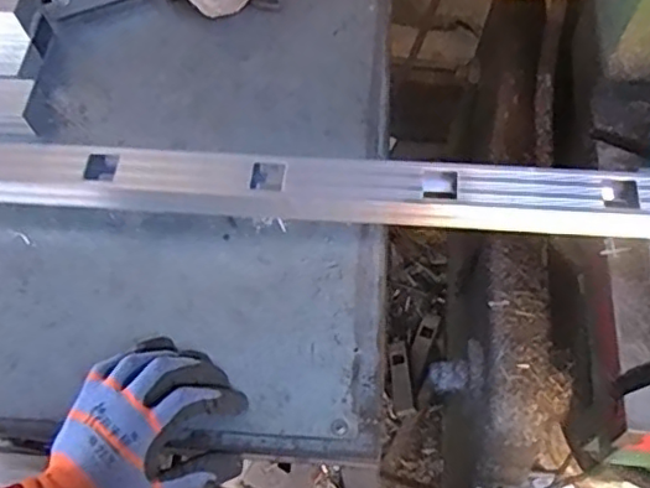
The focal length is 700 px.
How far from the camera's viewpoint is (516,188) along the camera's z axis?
53.0 centimetres

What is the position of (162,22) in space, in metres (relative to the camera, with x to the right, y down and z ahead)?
(-0.160, -0.219, 0.696)

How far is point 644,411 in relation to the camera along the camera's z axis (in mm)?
504

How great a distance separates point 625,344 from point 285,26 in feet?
1.392

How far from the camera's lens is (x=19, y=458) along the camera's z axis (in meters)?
0.560

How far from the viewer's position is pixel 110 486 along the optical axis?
45.9 cm

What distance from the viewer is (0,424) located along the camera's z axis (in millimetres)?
520

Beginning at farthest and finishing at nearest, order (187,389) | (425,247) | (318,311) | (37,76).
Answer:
(425,247)
(37,76)
(318,311)
(187,389)

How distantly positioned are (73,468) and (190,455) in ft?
0.254

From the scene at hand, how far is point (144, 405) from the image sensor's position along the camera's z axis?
1.560 ft

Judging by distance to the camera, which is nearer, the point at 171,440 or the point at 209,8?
the point at 171,440

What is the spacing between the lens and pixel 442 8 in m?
1.639

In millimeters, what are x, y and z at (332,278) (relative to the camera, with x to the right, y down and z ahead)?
(6, 27, 555)

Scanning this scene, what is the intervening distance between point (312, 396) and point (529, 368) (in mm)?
373

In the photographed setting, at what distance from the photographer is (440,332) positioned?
136.3cm

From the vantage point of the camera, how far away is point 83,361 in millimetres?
542

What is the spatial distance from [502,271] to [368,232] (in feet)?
1.092

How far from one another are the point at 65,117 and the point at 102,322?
0.214 m

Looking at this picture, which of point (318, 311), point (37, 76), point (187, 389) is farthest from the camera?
point (37, 76)

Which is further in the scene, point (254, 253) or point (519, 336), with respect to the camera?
point (519, 336)

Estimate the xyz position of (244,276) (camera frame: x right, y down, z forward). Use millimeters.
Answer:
(-64, 26, 559)

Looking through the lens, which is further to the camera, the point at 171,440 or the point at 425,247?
the point at 425,247

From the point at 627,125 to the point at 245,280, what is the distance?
0.377 meters
